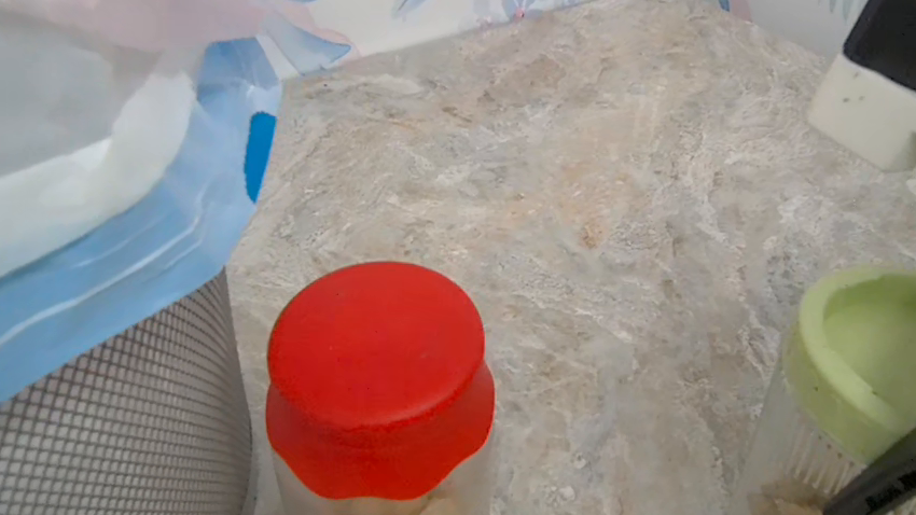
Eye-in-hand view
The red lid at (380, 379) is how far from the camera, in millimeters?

204 mm

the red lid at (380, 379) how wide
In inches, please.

2.5 in

